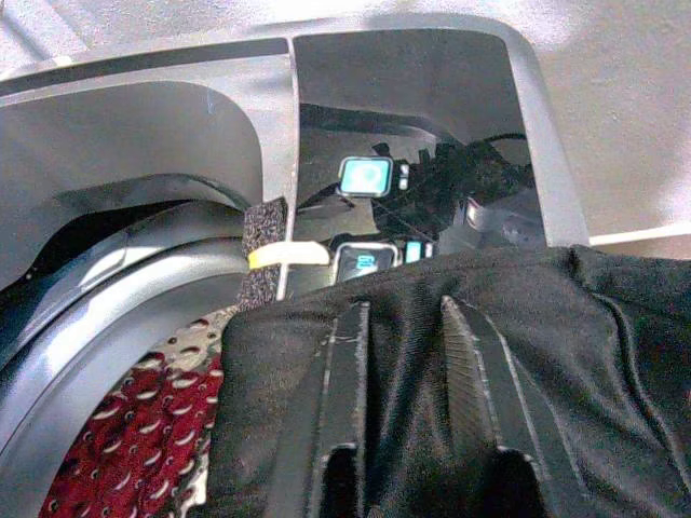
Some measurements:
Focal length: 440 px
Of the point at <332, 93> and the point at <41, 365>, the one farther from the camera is the point at <41, 365>.
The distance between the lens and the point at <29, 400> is 0.359 m.
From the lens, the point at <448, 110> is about 0.155 m away.
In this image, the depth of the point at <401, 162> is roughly 0.158 m.
